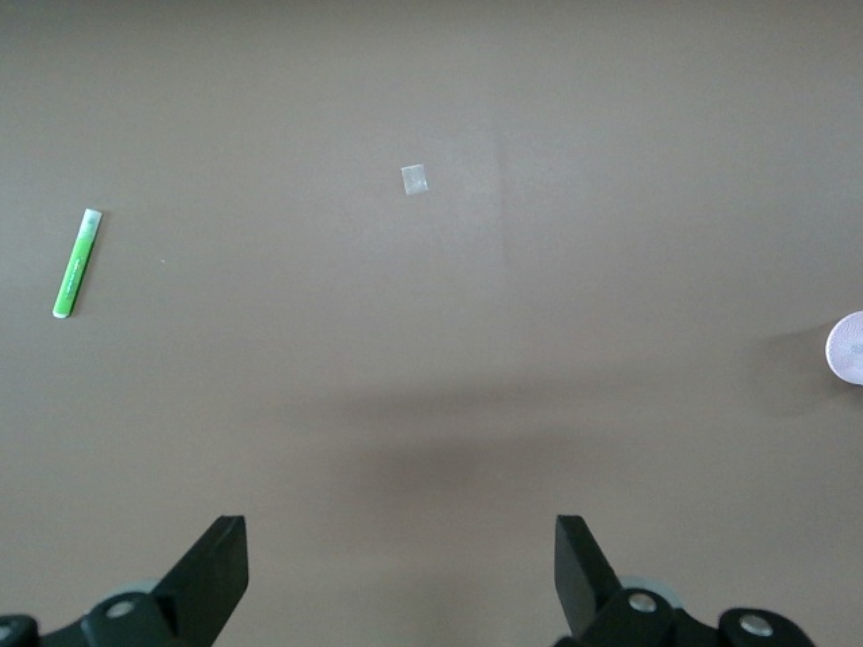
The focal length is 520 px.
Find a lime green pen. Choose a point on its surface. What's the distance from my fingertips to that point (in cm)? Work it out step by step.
Where the fingertips would meet: at (402, 526), depth ≈ 16.4 cm
Lime green pen: at (77, 263), depth ≈ 58.5 cm
Forward = object depth − fingertip depth = 58.5 − 16.4 = 42.1 cm
Right of the fingertips ≈ -39.5 cm
Down from the fingertips ≈ -13.7 cm
Total distance = √(forward² + right² + down²) = √(42.1² + (-39.5)² + (-13.7)²) = 59.3 cm
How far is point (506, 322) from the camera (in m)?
0.572
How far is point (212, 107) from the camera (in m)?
0.559
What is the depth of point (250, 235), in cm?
57.5
